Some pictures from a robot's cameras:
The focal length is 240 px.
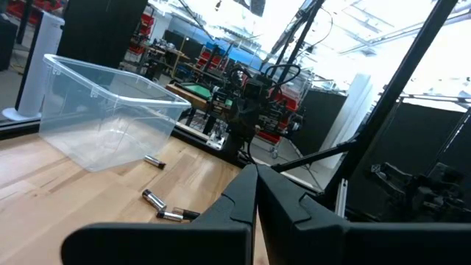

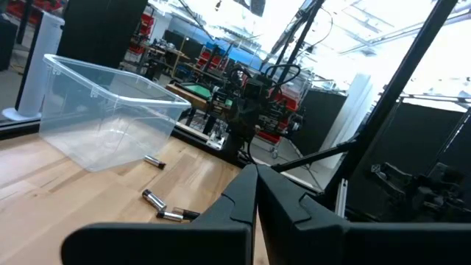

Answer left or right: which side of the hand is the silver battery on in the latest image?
Left
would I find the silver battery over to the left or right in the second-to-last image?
Left
